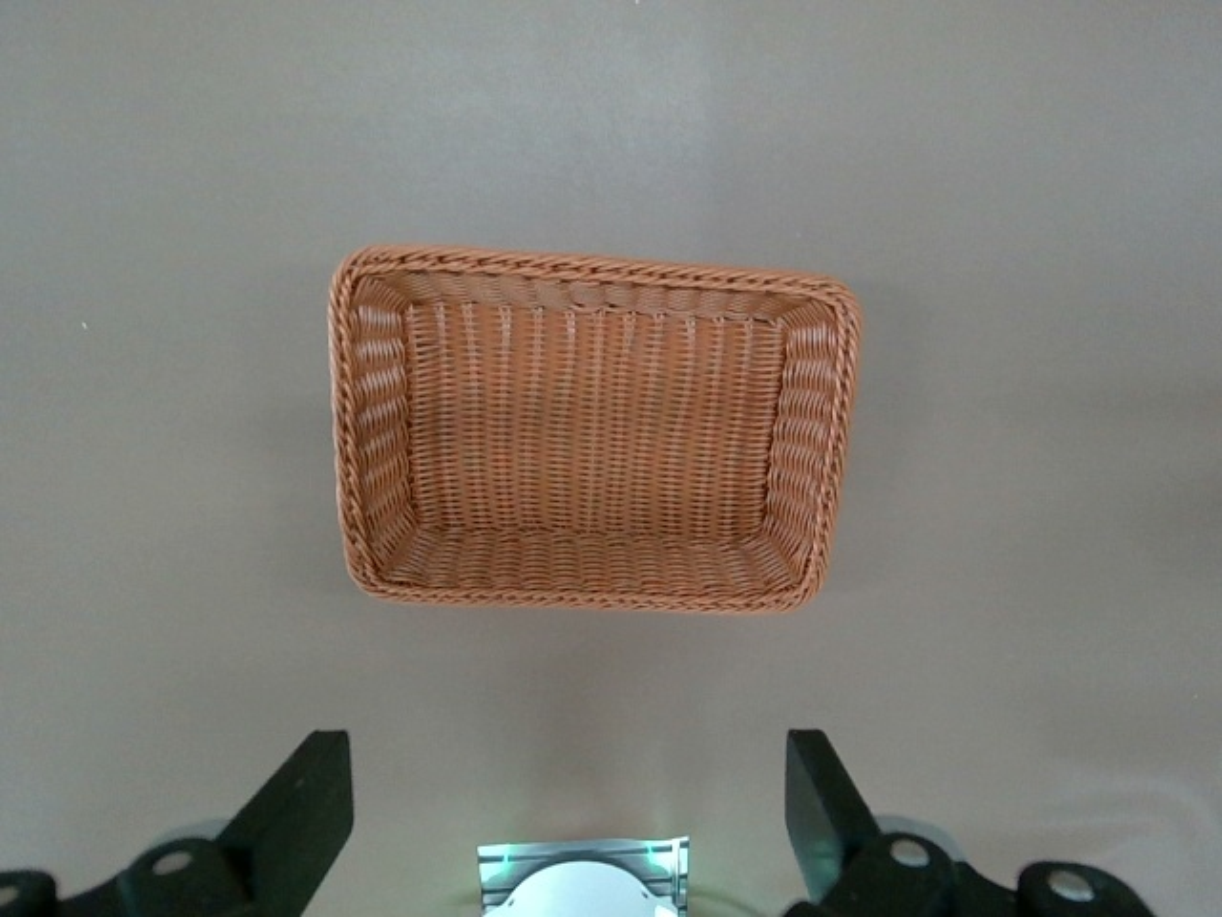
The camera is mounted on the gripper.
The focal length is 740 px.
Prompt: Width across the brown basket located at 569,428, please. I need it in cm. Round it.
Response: 24 cm.

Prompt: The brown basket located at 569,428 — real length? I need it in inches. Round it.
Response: 14 in.

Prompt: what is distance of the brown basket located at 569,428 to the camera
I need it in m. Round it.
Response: 0.55 m.

